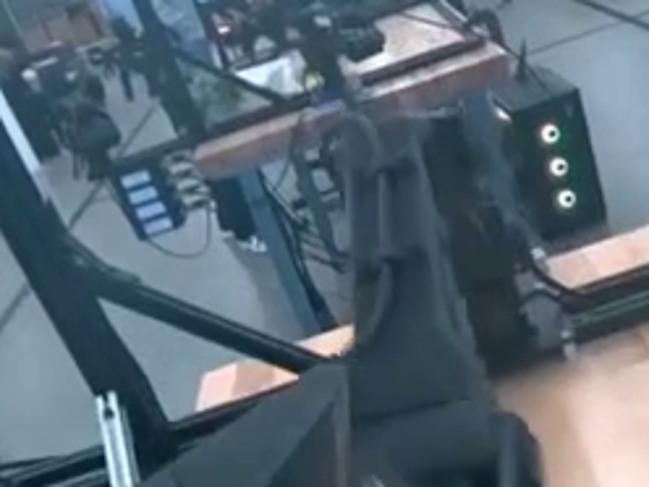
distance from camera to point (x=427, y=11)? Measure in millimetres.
2790 millimetres

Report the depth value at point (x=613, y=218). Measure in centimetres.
287.5 centimetres

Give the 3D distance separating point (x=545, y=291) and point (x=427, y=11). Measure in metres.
2.141 metres

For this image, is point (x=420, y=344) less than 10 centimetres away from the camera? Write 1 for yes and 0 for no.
0

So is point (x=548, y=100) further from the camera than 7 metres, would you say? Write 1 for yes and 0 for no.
0

